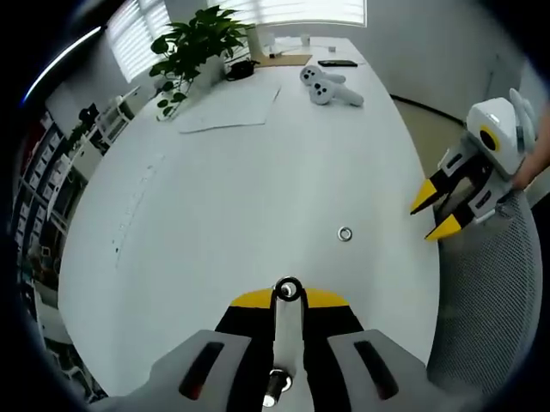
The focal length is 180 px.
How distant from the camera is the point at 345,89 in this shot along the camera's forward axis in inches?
13.48

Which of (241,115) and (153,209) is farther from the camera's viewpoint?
(241,115)

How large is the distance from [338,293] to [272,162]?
0.231m

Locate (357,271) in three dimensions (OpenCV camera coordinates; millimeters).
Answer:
(92, 79, 206)

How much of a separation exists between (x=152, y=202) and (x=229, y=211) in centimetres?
19.7

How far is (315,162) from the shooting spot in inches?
11.65

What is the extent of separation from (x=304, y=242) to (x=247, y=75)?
2.165ft

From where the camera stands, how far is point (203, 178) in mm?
314

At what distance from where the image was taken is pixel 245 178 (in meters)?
0.299

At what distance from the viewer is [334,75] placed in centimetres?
41.4

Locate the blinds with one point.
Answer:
(146, 39)

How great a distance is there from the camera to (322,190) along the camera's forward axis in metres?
0.268

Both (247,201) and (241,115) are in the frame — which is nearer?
(247,201)

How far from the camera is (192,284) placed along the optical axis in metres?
0.222

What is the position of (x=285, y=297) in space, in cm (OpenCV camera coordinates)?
(0.1, 6.4, 12.0)

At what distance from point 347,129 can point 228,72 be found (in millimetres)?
592

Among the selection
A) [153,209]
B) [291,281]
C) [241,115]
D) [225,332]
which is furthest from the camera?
[241,115]

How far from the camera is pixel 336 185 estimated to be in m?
0.269
